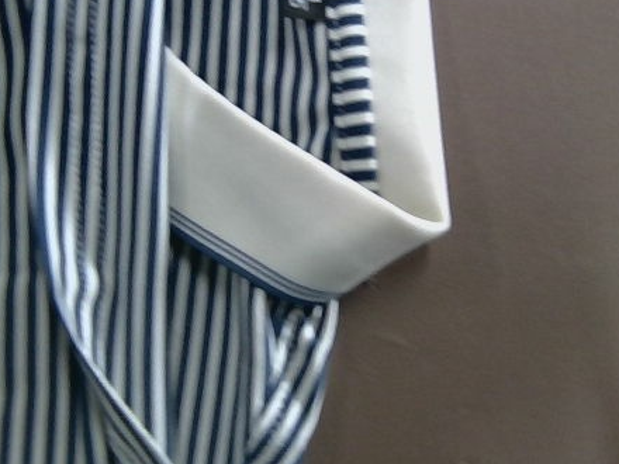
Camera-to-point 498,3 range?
20.3 cm.
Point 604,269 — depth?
19.8 cm.
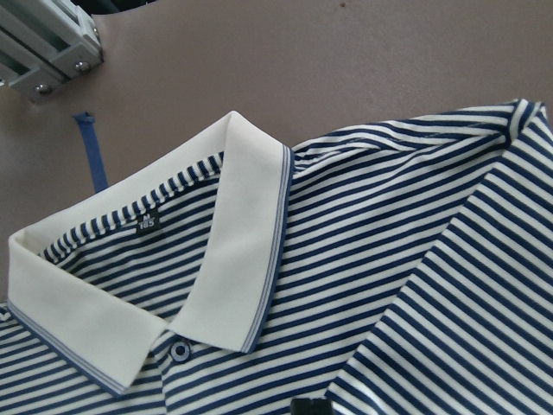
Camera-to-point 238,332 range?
20.3 cm.
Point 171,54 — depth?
27.0 cm.
